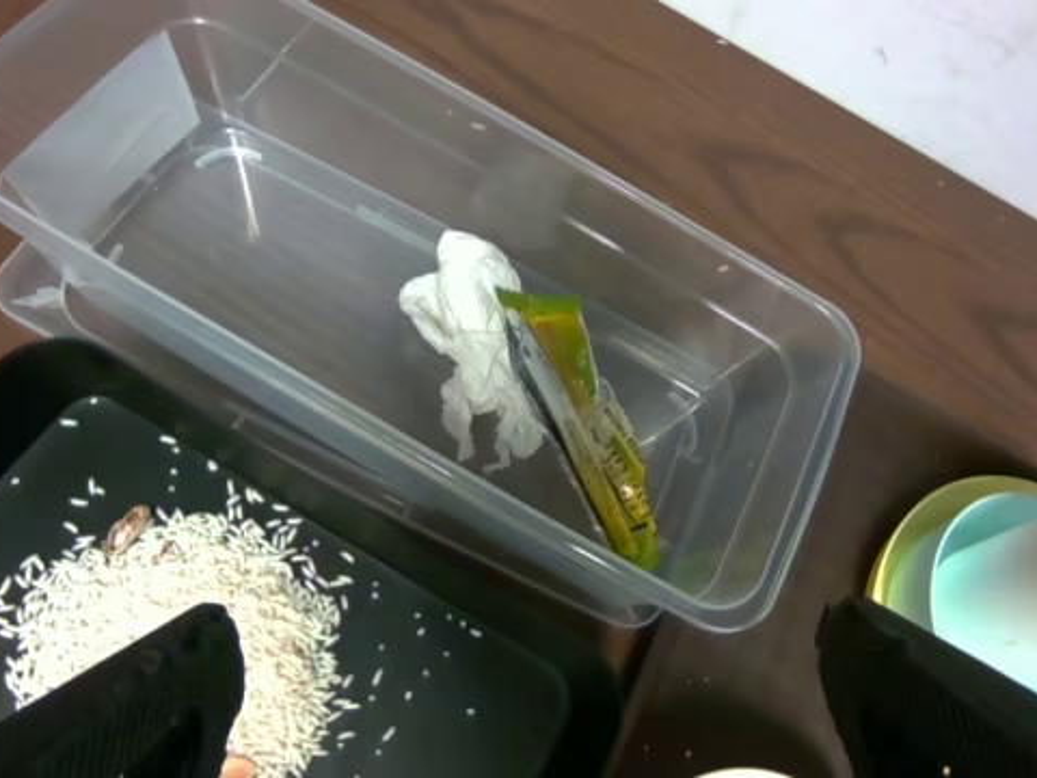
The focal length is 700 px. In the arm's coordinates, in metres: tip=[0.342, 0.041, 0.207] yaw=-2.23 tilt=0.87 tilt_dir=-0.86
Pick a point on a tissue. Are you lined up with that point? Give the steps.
Tissue: at (450, 305)
Going straight down, the gripper lands at: (400, 664)
Offset right in the image ≈ 0.008 m
Offset up in the image ≈ 0.147 m
Image right, in the arm's axes = (cos(yaw), sin(yaw)) = (cos(-2.23), sin(-2.23)) = (-0.612, -0.790)
Image up, in the arm's axes = (-sin(yaw), cos(yaw)) = (0.790, -0.612)
Move = offset right × image right + offset up × image up = 0.008 × (-0.612, -0.790) + 0.147 × (0.790, -0.612) = (0.111, -0.096) m
Goal = tip + move = (0.342, 0.041) + (0.111, -0.096) = (0.453, -0.055) m
Length of the move = √(0.111² + (-0.096)²) = 0.147 m
Lined up (within 0.02 m)? 0.147 ≥ 0.02, so no
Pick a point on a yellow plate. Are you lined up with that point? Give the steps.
Yellow plate: at (945, 500)
Going straight down, the gripper lands at: (400, 664)
Offset right in the image ≈ 0.259 m
Offset up in the image ≈ 0.078 m
Image right, in the arm's axes = (cos(yaw), sin(yaw)) = (cos(-2.23), sin(-2.23)) = (-0.612, -0.790)
Image up, in the arm's axes = (-sin(yaw), cos(yaw)) = (0.790, -0.612)
Move = offset right × image right + offset up × image up = 0.259 × (-0.612, -0.790) + 0.078 × (0.790, -0.612) = (-0.097, -0.252) m
Goal = tip + move = (0.342, 0.041) + (-0.097, -0.252) = (0.245, -0.211) m
Length of the move = √((-0.097)² + (-0.252)²) = 0.270 m
Lined up (within 0.02 m)? 0.270 ≥ 0.02, so no
